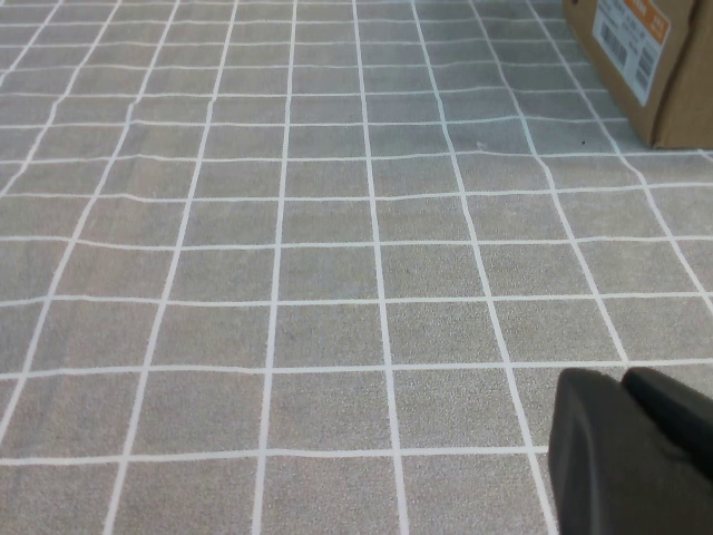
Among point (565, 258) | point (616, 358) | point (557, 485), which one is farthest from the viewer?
point (565, 258)

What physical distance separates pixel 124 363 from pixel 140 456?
0.154ft

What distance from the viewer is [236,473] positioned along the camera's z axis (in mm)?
243

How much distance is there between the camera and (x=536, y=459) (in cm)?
24.6

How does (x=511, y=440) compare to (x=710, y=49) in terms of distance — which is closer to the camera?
(x=511, y=440)

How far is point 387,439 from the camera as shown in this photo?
0.252 metres

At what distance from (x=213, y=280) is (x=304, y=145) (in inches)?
4.83

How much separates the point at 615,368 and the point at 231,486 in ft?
0.521

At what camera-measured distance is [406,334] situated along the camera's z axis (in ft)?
0.952

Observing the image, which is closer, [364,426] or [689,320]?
[364,426]

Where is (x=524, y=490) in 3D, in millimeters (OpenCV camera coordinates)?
(60, 73, 237)

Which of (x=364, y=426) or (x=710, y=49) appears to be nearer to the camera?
(x=364, y=426)

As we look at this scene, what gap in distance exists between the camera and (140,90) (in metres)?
0.453

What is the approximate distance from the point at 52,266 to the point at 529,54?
0.351 m

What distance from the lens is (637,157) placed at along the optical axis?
38.9 cm

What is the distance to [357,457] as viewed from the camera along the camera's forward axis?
9.71 inches

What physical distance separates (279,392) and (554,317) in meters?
0.125

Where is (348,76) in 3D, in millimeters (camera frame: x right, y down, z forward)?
(-3, -142, 465)

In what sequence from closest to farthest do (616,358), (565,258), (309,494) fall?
(309,494)
(616,358)
(565,258)

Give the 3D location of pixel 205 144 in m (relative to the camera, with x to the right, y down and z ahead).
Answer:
(-0.088, -0.083, 0.404)

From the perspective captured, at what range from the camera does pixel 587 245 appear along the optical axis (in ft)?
1.091

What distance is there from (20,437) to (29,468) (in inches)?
0.61

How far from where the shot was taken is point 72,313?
0.301 metres
